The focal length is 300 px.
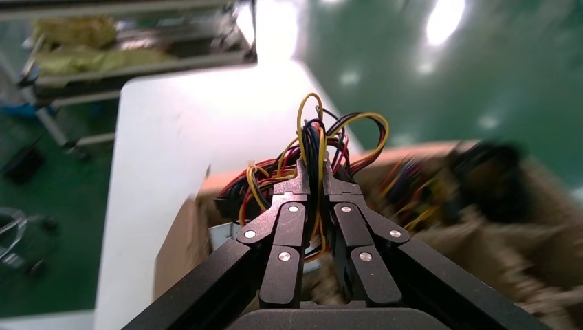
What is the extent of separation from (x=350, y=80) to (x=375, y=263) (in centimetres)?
244.0

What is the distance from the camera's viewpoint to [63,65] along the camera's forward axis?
135.4 cm

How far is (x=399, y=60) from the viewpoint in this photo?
8.617ft

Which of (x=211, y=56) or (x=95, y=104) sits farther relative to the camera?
(x=95, y=104)

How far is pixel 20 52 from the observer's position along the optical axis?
2.037m

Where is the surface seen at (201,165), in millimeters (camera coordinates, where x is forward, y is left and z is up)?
(705, 216, 6)

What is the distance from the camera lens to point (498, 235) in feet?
1.057

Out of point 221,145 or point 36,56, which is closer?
point 221,145

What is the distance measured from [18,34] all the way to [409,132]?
2.821 meters

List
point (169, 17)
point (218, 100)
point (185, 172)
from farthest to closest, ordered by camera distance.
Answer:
point (169, 17), point (218, 100), point (185, 172)

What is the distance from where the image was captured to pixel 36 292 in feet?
4.149

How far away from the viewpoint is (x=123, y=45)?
1690mm

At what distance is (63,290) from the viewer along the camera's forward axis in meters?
1.276

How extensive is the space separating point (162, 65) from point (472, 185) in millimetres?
1510

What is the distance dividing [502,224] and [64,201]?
6.256ft

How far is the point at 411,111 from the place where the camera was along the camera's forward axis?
2.146 metres

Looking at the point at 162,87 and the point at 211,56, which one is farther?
the point at 211,56

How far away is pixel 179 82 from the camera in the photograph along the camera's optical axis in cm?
92.7

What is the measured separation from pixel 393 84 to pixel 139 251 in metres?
2.252

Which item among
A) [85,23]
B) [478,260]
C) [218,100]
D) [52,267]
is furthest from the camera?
[85,23]

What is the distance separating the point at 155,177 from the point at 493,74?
2.851 meters

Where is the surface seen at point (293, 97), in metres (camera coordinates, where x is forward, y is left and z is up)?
(0.895, 0.000, 0.210)

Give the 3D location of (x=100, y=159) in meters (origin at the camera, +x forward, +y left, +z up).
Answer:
(1.784, 1.162, 0.052)
